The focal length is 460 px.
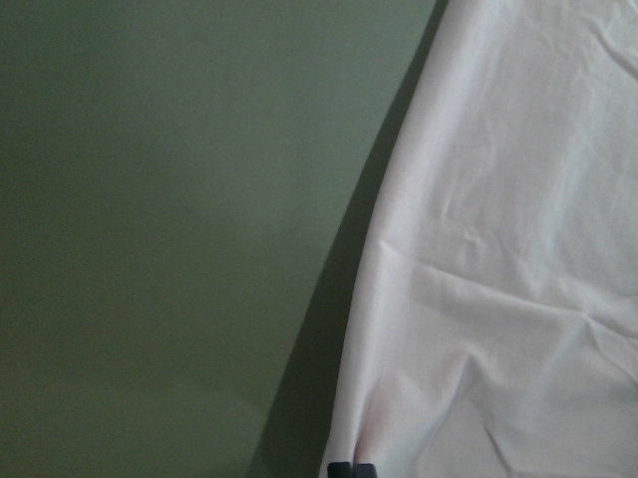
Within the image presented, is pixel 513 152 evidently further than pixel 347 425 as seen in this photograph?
Yes

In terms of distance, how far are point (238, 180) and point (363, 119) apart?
5.6cm

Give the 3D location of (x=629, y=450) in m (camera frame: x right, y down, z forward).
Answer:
(0.146, 0.099, 0.217)

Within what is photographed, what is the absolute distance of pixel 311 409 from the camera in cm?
18.4

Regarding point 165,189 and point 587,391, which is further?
point 587,391

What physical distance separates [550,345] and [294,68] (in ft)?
0.525

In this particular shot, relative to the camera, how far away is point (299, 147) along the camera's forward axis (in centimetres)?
18.3

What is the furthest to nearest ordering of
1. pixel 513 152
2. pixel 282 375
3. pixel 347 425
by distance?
pixel 513 152, pixel 282 375, pixel 347 425

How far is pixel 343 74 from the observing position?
18.6 centimetres

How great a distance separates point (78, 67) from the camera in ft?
0.547

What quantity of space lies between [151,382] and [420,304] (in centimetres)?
11.0

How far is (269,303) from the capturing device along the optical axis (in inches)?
7.12

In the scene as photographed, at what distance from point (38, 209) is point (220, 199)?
0.209ft

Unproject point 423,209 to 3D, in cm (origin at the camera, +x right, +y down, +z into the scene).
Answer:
(4.3, -1.3, 19.4)

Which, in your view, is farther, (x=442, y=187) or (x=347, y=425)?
(x=442, y=187)

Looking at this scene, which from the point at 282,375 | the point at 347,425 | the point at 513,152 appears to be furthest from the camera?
the point at 513,152

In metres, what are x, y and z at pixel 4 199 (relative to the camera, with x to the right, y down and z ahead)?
(-0.111, -0.015, 0.162)

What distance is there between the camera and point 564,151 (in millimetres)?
207

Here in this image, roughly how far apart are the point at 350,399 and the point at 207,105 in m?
0.121

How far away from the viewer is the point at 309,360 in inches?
7.25

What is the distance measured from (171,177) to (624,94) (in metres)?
0.204

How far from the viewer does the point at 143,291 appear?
0.563ft

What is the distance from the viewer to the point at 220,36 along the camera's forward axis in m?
0.176
